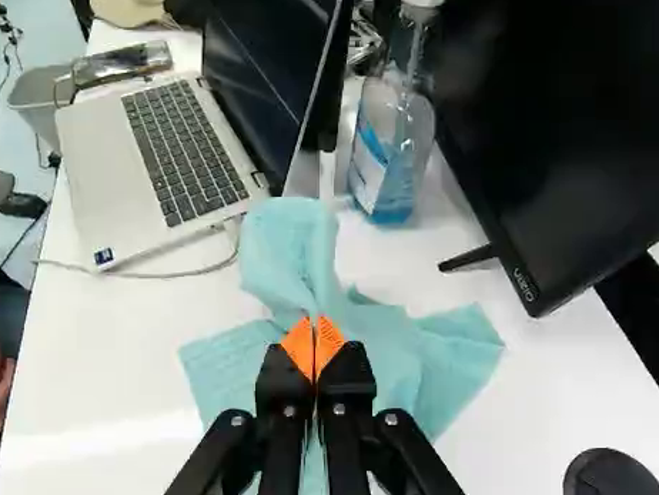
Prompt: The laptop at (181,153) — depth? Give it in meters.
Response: Approximately 0.45 m.

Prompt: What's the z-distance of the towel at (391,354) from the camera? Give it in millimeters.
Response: Approximately 321 mm.

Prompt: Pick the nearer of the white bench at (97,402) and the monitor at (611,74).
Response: The monitor.

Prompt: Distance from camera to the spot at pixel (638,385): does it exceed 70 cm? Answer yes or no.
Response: No.

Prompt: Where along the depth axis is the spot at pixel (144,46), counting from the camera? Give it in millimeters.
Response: Approximately 597 mm.

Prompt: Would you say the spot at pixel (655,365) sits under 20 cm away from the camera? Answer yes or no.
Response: No.

